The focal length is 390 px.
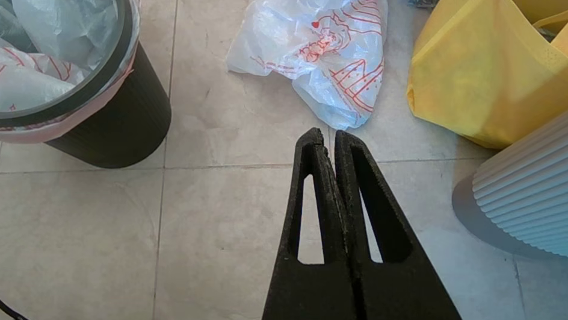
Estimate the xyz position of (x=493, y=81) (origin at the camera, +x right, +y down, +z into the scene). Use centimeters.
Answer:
(29.9, -11.2, 53.2)

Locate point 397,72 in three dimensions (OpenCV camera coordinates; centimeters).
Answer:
(22.1, -17.1, 73.5)

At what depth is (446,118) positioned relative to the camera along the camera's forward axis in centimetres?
63.2

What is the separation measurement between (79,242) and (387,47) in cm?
66.0

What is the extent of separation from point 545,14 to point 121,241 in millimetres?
729

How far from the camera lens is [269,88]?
73.9 cm

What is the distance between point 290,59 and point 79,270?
1.610 feet

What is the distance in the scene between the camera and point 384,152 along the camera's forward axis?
2.283ft

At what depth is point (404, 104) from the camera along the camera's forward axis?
0.72 m

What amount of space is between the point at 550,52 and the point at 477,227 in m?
0.32

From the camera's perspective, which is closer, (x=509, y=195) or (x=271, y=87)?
(x=509, y=195)

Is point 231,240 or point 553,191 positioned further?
point 231,240

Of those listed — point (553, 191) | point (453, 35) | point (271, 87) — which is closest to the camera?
point (553, 191)

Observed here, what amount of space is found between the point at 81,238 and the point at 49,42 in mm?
319

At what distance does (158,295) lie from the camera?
63.1cm

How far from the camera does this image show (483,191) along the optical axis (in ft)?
1.78

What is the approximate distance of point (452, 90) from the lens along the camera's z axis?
60.5 cm

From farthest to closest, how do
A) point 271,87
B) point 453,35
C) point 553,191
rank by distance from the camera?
point 271,87
point 453,35
point 553,191

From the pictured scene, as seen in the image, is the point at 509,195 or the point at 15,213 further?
the point at 15,213

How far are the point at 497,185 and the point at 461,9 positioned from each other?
257 millimetres

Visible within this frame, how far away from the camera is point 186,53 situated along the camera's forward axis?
0.76 m

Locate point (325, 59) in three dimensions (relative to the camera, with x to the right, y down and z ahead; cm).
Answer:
(7.0, -16.8, 64.4)

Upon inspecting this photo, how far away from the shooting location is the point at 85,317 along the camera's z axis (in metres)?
0.62
